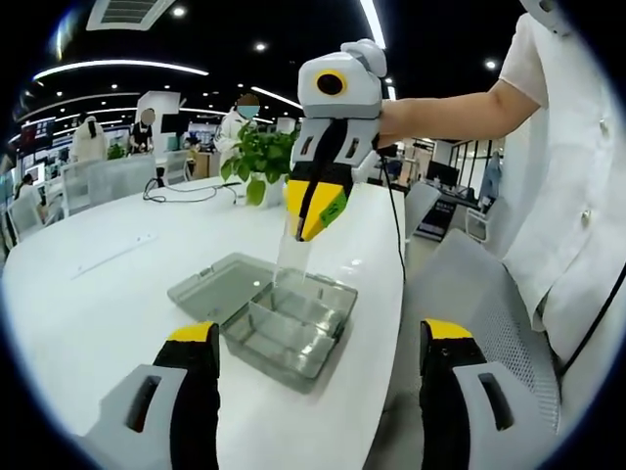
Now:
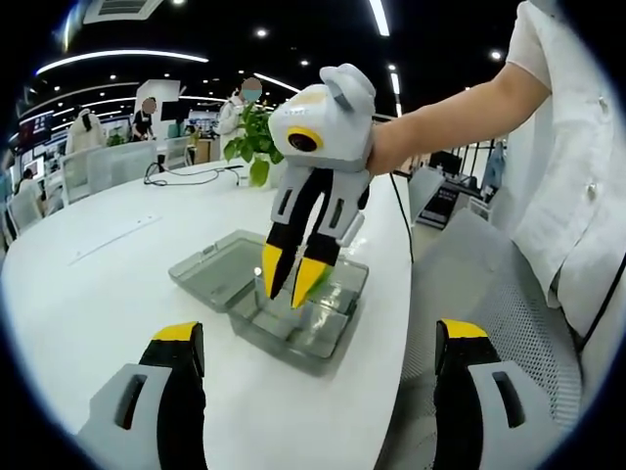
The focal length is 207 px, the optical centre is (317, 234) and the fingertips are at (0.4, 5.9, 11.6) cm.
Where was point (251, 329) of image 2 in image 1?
[245, 349]
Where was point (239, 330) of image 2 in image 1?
[233, 350]
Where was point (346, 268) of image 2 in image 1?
[336, 292]
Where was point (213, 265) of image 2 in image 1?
[210, 287]
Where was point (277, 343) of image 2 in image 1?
[268, 362]
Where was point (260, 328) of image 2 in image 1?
[252, 349]
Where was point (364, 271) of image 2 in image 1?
[353, 295]
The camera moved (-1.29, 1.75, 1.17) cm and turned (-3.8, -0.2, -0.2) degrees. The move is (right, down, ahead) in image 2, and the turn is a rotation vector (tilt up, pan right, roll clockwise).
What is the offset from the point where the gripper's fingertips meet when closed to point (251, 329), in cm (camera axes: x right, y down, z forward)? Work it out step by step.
Same point in image 1: (245, 349)
Lens distortion: too large to triangulate
Depth by eye: about 17.2 cm
Right of the camera: about -6.2 cm
Down from the camera: about 8.9 cm
Offset = (right, down, depth) - fingertips = (-6.2, 8.9, 17.2) - (0.4, 5.9, 11.6) = (-6.6, 3.0, 5.6) cm
Would closing now pinch that exact spot? no
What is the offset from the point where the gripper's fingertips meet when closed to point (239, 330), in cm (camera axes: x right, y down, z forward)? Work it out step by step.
Same point in image 1: (233, 350)
Lens distortion: too large to triangulate
Depth by eye: about 19.4 cm
Right of the camera: about -8.5 cm
Down from the camera: about 10.4 cm
Offset = (right, down, depth) - fingertips = (-8.5, 10.4, 19.4) - (0.4, 5.9, 11.6) = (-8.9, 4.5, 7.8) cm
Would closing now pinch that exact spot? no
